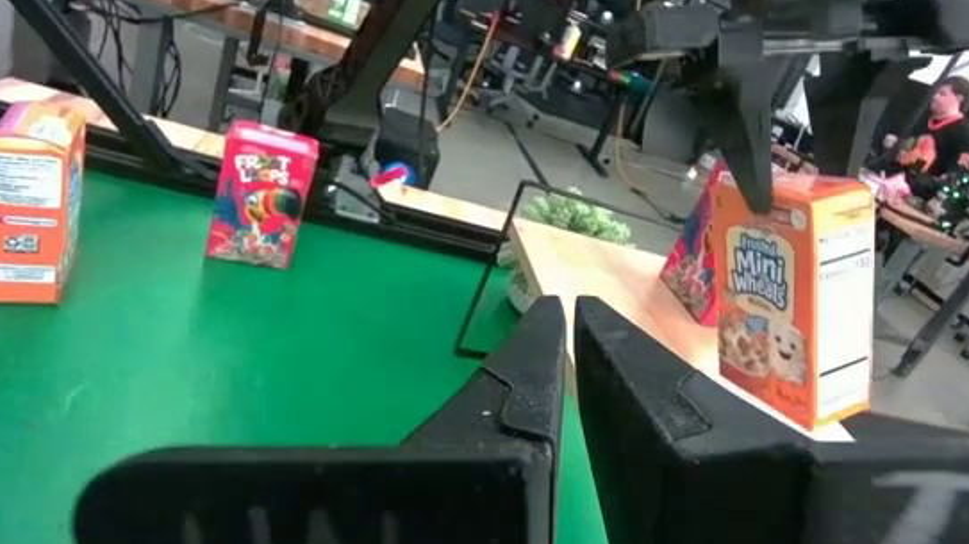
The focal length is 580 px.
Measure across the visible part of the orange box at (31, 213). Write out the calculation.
True span: about 13.7 cm
Edges: (28, 301), (35, 104)
Span in the image = sqrt((35 - 28)^2 + (301 - 104)^2) = 197 px
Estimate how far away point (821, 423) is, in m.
0.292
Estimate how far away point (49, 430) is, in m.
0.330
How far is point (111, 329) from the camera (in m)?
0.412
